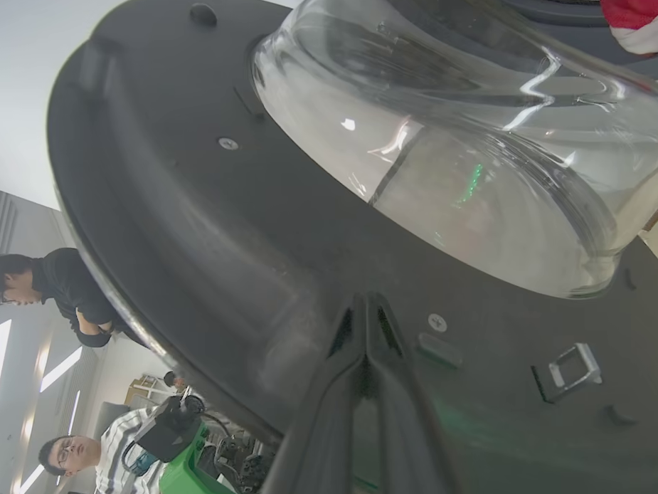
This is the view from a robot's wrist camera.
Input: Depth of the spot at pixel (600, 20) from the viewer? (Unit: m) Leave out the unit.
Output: 0.322
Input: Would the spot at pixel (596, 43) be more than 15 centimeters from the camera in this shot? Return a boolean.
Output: True
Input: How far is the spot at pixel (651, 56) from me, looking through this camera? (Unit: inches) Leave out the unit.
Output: 11.5
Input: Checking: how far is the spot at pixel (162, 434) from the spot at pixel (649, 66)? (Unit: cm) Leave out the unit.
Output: 49.1
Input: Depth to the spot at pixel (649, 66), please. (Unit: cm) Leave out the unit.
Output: 29.5
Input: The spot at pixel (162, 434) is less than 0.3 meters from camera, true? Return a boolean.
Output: True
